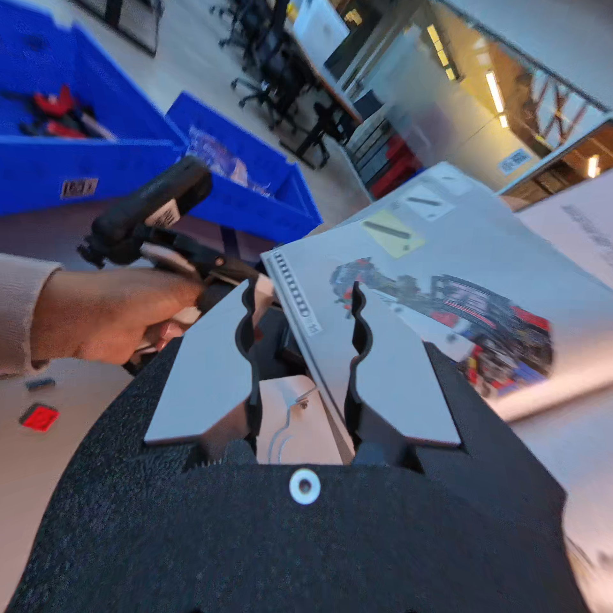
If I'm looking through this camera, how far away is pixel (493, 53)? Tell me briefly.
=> Somewhere near 3.59 metres.
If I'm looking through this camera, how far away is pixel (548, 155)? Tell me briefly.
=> Somewhere near 2.87 metres.
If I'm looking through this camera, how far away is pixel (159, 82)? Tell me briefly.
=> Somewhere near 1.96 metres.
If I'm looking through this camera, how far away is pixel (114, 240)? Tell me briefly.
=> Somewhere near 0.20 metres.
